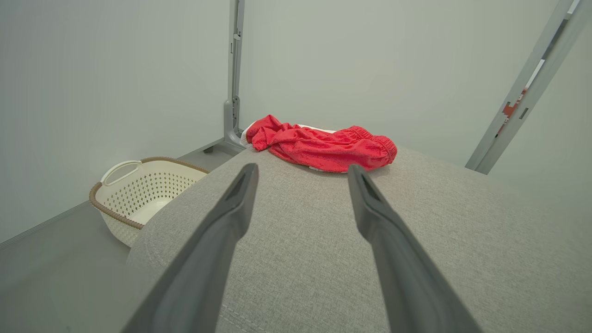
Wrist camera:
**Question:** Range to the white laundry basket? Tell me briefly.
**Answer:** It's about 62.7 cm away.

